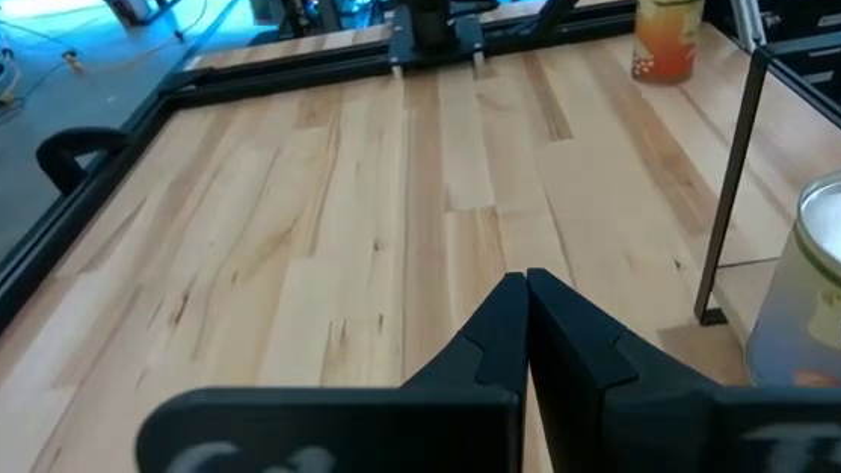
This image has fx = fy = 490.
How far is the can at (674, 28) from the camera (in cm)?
48.2
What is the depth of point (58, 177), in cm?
54.6
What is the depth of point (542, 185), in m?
0.432
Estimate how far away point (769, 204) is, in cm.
37.9
